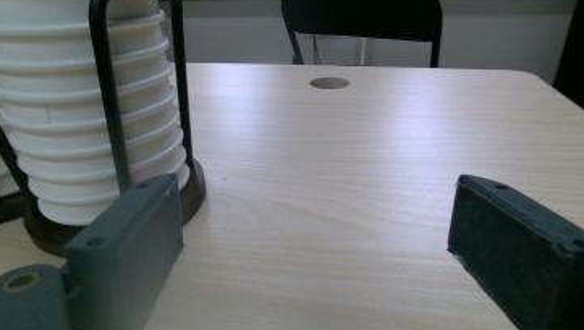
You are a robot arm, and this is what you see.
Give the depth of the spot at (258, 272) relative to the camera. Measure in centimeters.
17.1 cm

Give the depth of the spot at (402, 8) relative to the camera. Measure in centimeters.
87.5 cm

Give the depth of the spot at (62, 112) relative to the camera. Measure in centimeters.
15.1 cm

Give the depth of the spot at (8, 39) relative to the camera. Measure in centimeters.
13.8 cm

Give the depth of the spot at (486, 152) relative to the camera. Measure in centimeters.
26.8 cm

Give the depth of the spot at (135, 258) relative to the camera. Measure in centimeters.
7.2 cm

